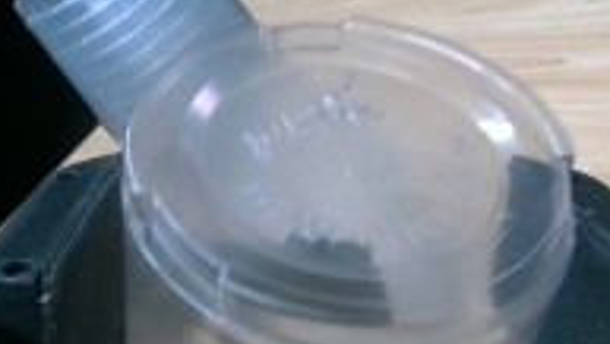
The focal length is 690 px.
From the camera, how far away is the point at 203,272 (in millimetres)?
87

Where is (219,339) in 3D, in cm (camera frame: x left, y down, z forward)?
(1.1, 2.2, 9.0)

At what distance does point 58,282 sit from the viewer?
68 mm

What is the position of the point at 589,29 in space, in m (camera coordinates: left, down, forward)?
(-0.140, -0.071, 0.354)

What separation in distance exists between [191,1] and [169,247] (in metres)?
0.108

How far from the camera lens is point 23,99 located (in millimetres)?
1112

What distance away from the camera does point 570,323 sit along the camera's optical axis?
87 mm

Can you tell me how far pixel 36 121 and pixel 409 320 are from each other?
1.156 meters

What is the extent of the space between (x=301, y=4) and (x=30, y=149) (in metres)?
0.742

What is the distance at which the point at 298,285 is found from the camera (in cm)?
8.6

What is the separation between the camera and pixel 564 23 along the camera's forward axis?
1.206 feet

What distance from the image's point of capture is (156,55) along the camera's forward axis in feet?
0.584

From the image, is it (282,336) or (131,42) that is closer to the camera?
(282,336)

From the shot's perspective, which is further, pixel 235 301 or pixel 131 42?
pixel 131 42

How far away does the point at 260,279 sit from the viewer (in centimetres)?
8.6

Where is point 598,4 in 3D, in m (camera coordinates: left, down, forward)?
(-0.149, -0.085, 0.364)

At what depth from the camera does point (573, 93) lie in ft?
1.069

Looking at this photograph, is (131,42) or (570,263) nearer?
(570,263)
